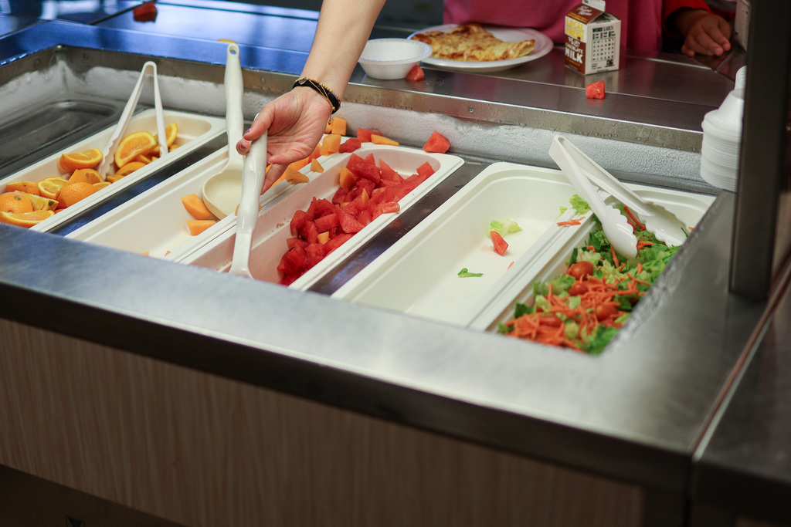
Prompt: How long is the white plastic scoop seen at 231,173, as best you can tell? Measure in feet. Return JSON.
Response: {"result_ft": 0.9}

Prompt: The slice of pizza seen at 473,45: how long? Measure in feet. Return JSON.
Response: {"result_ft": 0.7}

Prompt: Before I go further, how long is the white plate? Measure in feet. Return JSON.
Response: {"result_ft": 0.7}

